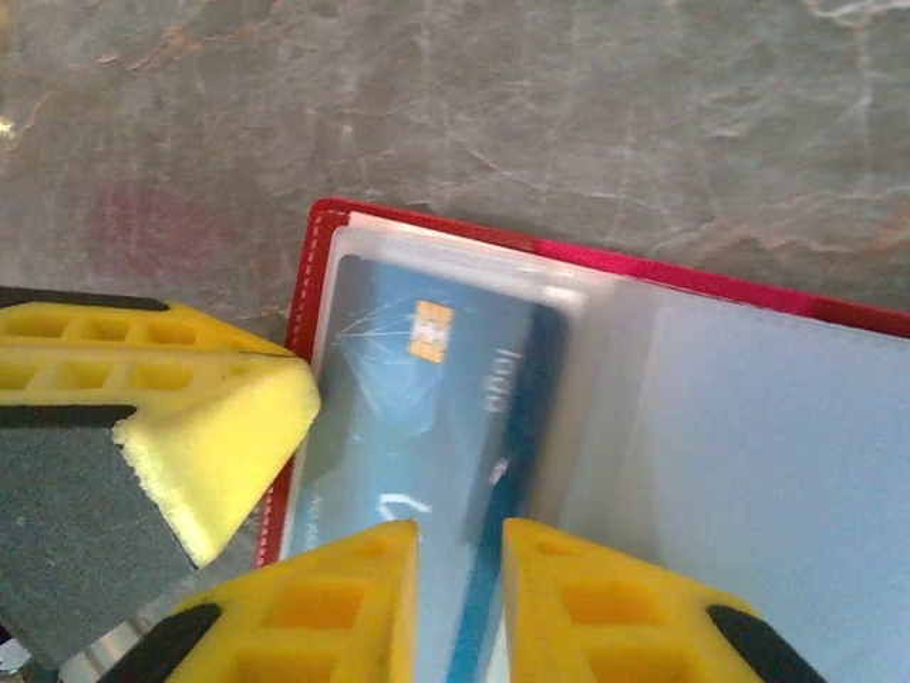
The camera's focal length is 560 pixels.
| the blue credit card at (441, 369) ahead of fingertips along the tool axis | 2.4cm |
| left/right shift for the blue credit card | 0.4cm left |
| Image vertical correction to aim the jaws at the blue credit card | up |
